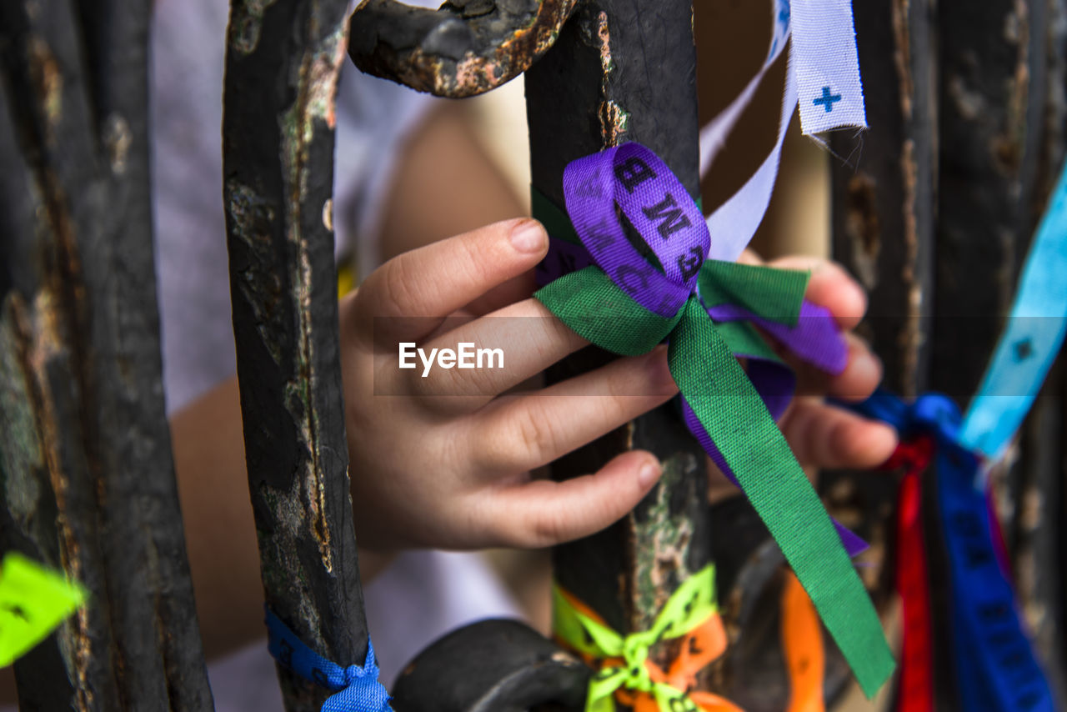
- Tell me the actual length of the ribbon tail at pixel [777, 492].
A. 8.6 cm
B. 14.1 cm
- A
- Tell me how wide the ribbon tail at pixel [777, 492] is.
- 1.2 cm
